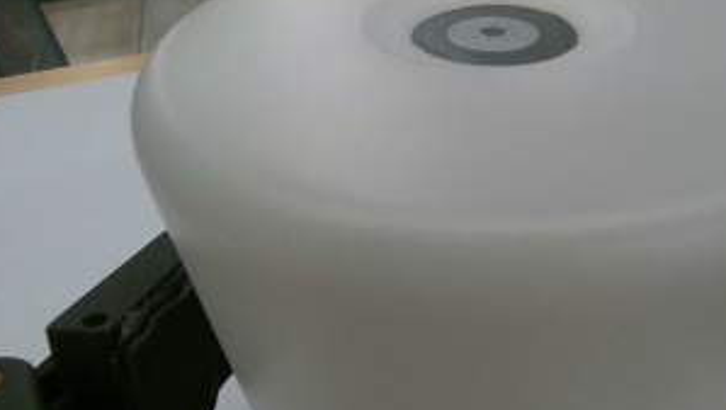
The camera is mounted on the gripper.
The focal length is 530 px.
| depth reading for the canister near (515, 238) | 0.041 m |
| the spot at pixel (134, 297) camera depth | 0.071 m |
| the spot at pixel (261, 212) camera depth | 0.047 m |
